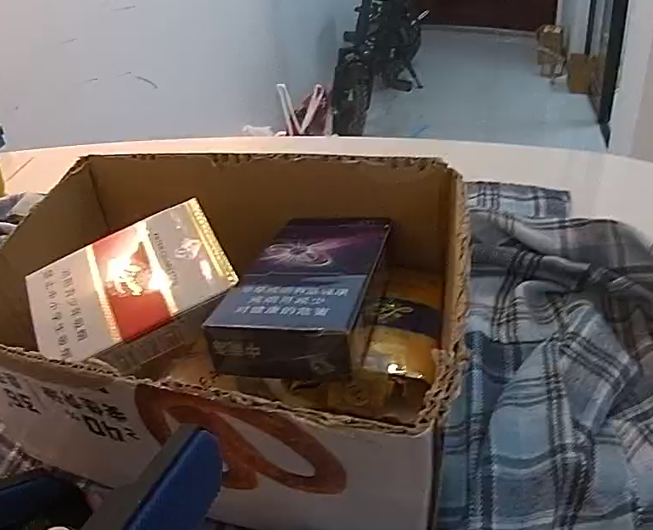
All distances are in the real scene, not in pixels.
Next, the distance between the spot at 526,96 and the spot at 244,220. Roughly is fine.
about 2646mm
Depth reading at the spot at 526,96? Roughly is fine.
about 2516mm
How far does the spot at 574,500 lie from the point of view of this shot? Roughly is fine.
about 165mm
